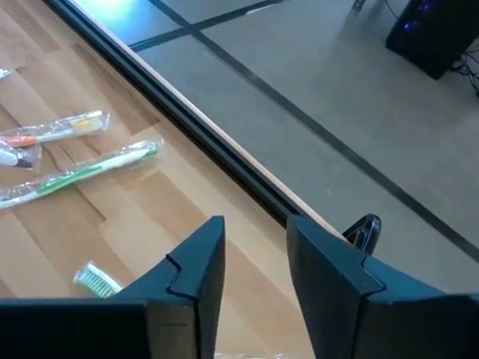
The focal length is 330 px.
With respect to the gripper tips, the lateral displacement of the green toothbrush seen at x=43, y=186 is 7.3 inches to the left.
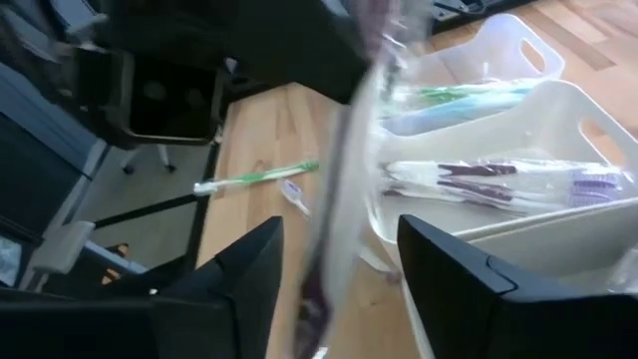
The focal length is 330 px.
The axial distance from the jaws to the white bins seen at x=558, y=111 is 7.9 inches.
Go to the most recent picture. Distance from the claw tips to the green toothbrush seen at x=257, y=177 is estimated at 14.0 inches.
